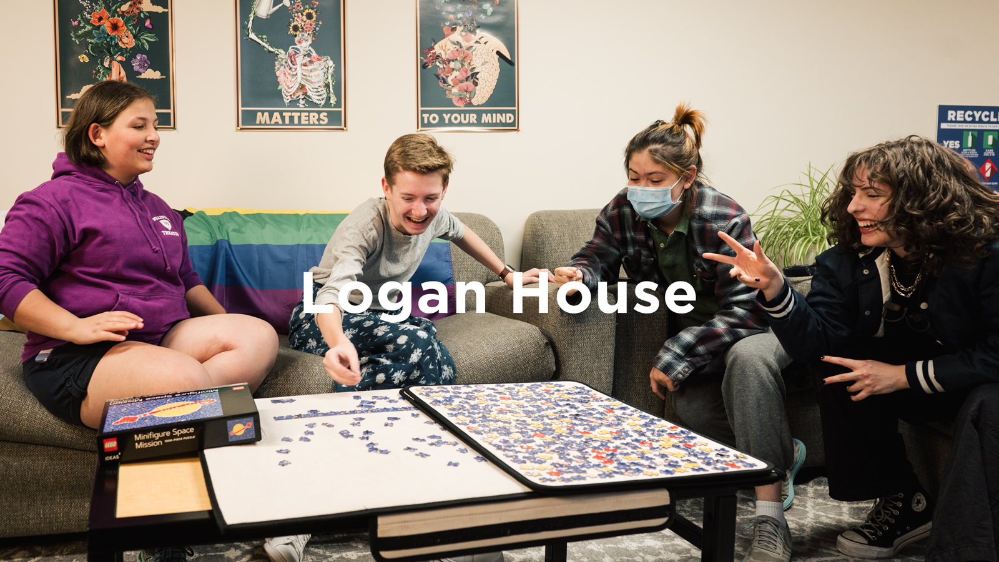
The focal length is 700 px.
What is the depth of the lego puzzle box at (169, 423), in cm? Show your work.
Edges: (97, 434), (258, 412)
Actual size ≈ 24.0 cm
Apparent size = sqrt((258 - 97)^2 + (434 - 412)^2) = 162 px
Depth = focal length * actual size / apparent size = 700 * 24.0 / 162 = 103.7 cm
